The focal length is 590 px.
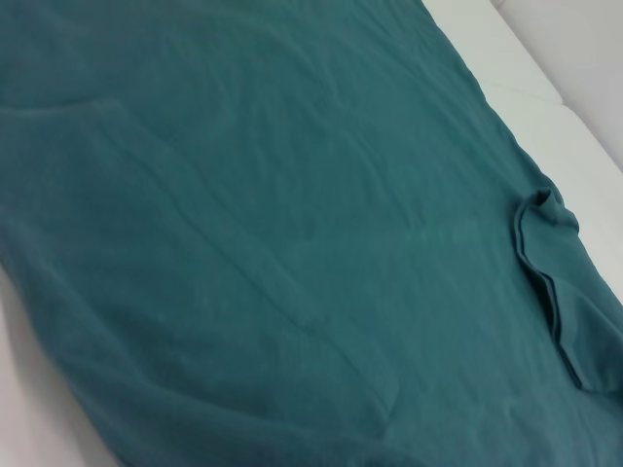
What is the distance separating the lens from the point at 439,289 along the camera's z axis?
0.346 m

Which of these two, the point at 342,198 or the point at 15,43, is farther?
the point at 342,198

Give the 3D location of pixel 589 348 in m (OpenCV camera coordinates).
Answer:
(0.197, 0.077, 0.415)

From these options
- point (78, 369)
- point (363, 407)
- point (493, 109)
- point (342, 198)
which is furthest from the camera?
point (493, 109)

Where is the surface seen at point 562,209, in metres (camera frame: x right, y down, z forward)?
(0.214, -0.024, 0.499)

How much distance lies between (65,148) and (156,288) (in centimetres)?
7.0

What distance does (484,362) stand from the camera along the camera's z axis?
1.080 feet

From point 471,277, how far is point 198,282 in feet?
0.669

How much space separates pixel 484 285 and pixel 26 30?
293 millimetres

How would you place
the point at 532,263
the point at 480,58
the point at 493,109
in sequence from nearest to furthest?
the point at 532,263 < the point at 493,109 < the point at 480,58

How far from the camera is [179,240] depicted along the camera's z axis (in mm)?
245

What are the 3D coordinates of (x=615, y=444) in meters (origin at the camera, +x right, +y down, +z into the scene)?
(0.192, 0.128, 0.369)

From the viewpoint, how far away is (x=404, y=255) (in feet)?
1.129

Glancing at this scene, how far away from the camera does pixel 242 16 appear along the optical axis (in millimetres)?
398

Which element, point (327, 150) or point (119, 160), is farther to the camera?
point (327, 150)

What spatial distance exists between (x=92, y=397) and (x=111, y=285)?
41 mm

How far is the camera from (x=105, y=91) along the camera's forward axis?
0.900 ft

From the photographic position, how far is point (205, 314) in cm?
23.1

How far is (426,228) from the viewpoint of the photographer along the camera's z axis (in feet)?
1.248

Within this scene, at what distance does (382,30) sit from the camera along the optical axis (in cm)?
53.5

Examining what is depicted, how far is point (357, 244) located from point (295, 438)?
4.95 inches

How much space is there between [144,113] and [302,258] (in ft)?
0.332

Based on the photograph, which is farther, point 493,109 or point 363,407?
point 493,109
